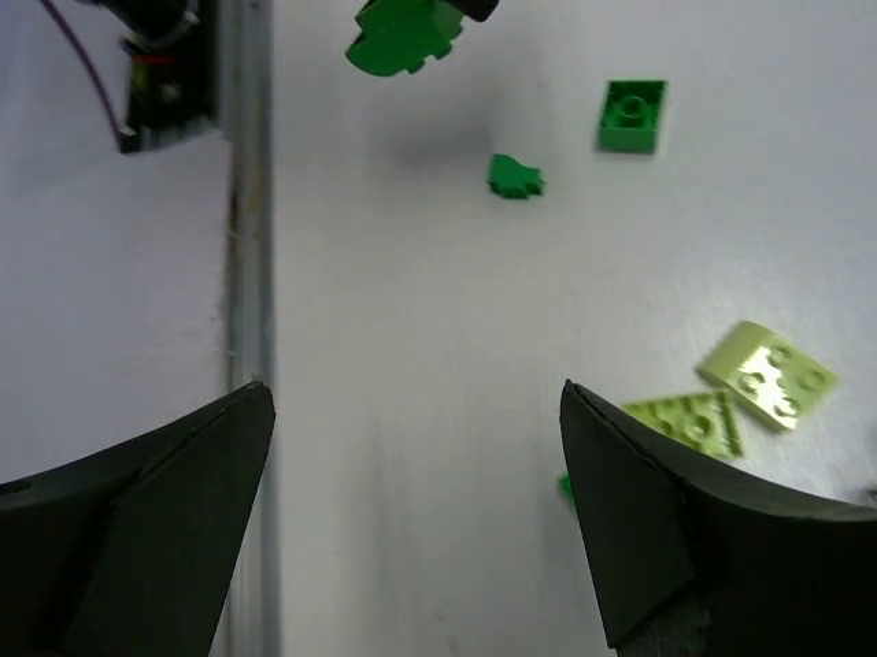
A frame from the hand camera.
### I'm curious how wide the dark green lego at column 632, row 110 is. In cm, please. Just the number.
3.1

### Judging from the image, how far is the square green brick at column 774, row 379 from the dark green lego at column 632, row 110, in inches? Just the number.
6.4

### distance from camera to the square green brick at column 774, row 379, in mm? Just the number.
237

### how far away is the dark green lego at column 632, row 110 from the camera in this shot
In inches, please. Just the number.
11.7

